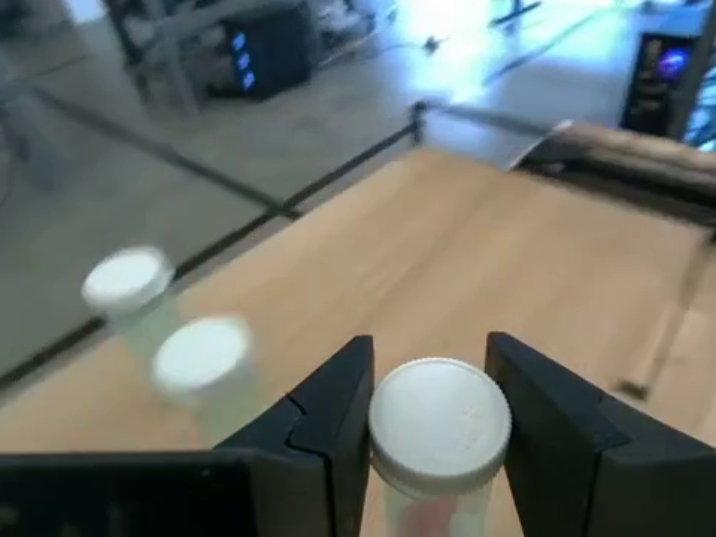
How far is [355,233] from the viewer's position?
27.9cm

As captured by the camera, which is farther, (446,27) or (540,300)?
(446,27)

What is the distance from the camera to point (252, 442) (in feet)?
0.203

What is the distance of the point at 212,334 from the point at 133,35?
12.011ft

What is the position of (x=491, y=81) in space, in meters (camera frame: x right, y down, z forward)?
(0.842, -1.177, 2.998)

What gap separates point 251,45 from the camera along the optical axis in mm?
2933

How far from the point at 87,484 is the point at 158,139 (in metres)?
3.123

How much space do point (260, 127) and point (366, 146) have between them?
28.38 inches

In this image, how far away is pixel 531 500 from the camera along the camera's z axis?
0.078 metres

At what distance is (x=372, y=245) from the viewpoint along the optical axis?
0.883 ft

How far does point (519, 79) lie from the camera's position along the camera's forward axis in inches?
116.12

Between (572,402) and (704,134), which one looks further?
(704,134)

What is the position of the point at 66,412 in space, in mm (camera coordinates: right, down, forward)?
(-120, 60, 205)

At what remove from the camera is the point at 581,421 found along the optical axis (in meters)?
0.064

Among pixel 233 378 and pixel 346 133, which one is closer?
pixel 233 378

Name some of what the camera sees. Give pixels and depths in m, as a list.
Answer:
- white-capped bottle (439, 425): 0.087 m

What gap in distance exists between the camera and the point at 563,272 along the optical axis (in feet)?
0.770

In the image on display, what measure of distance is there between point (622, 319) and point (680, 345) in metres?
0.213
